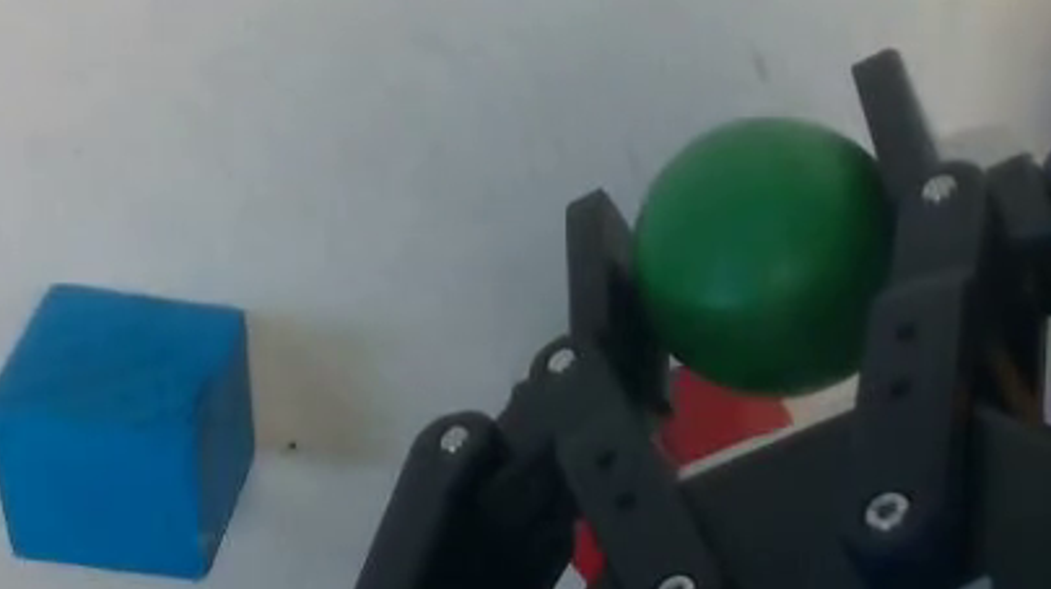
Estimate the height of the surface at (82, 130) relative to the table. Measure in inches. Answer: 0.0
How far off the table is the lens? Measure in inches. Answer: 12.1
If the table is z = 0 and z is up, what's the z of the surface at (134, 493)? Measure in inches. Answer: 2.0
